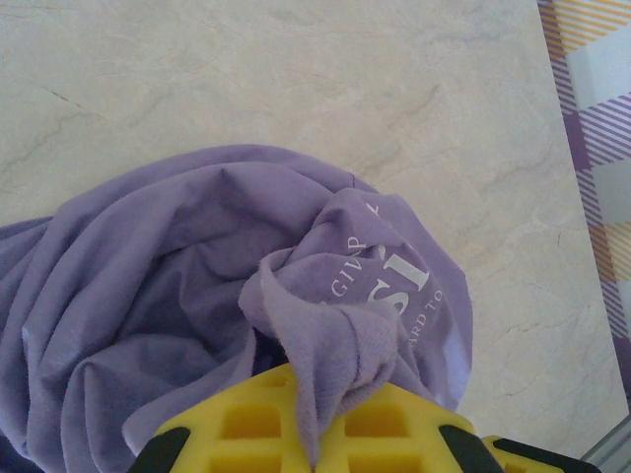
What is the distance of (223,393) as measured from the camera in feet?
0.24

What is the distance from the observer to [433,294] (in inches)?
10.46

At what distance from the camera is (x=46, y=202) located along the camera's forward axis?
0.23 meters

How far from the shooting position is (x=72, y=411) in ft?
0.63

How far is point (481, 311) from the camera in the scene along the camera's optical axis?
0.41 meters

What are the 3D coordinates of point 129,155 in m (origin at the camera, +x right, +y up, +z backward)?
(-0.121, 0.055, -0.258)

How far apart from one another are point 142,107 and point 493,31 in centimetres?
43.4

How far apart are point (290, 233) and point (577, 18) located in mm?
592

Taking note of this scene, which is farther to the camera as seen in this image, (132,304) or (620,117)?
(620,117)

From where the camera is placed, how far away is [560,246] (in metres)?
0.49

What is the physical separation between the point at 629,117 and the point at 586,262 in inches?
8.30

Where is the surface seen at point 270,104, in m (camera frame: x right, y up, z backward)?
(-0.032, 0.108, -0.314)

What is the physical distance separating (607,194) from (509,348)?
12.68 inches

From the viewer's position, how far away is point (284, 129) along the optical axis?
1.040 ft

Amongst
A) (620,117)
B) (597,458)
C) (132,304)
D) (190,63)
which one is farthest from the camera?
(620,117)

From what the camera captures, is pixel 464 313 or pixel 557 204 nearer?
pixel 464 313

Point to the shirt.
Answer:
(325, 335)

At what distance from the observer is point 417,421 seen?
6.4 centimetres
